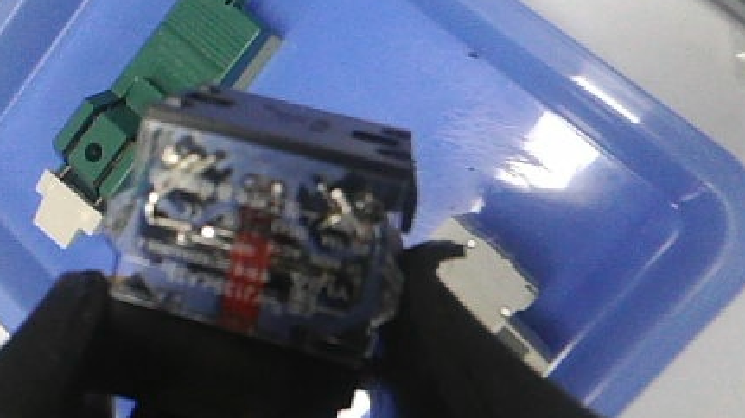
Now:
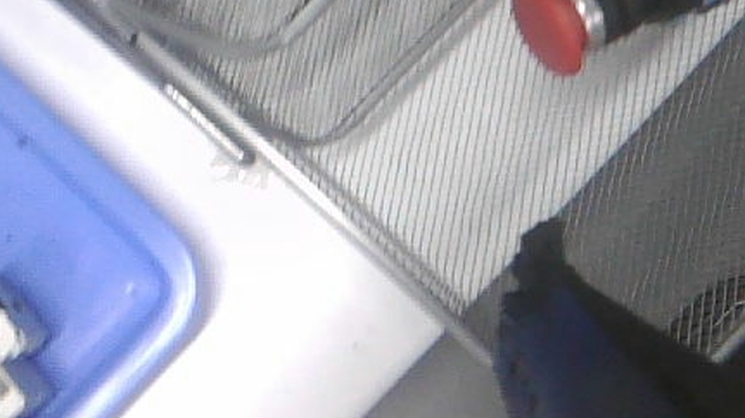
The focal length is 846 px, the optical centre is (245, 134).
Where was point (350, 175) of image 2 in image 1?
out of view
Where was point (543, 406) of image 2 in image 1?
on the gripper
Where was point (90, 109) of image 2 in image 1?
[564, 5]
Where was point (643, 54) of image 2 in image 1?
out of view
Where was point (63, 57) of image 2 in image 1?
out of view
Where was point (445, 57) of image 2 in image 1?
out of view
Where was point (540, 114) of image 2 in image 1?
out of view
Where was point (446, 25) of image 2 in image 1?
out of view
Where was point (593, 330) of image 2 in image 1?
on the gripper
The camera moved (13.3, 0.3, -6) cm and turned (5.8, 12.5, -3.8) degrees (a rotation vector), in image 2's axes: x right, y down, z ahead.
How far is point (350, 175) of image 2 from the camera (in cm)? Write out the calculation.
Match in image 1: out of view, so can't triangulate
Estimated depth ≈ 41.2 cm
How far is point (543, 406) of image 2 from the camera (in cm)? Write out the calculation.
Match in image 1: it moves with the camera, so can't triangulate
Estimated depth ≈ 10.1 cm
